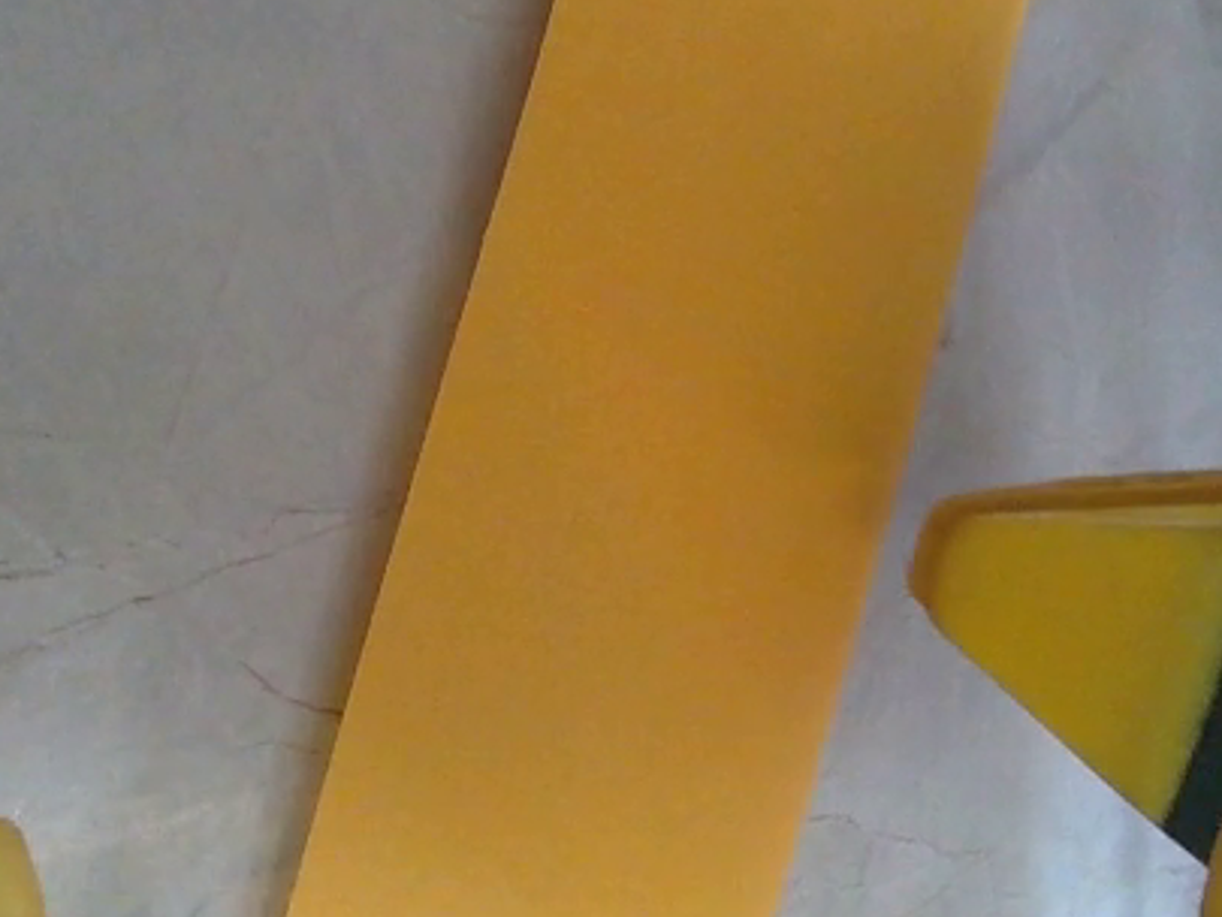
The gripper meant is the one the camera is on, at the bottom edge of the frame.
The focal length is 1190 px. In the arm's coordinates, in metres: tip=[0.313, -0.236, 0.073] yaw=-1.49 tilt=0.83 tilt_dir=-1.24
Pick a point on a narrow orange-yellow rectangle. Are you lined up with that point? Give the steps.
Narrow orange-yellow rectangle: pixel (683, 402)
Spot straight below the gripper: (252, 669)
Offset right in the picture ≈ 0.068 m
Offset up in the picture ≈ 0.018 m
Picture right, in the arm's axes = (cos(yaw), sin(yaw)) = (cos(-1.49), sin(-1.49)) = (0.081, -0.997)
Picture up, in the arm's axes = (-sin(yaw), cos(yaw)) = (0.997, 0.081)
Move = offset right × picture right + offset up × picture up = 0.068 × (0.081, -0.997) + 0.018 × (0.997, 0.081) = (0.023, -0.066) m
New position = tip + move = (0.313, -0.236) + (0.023, -0.066) = (0.336, -0.302) m
Length of the move = √(0.023² + (-0.066)²) = 0.070 m
Lined up (within 0.02 m)? 0.070 ≥ 0.02, so no
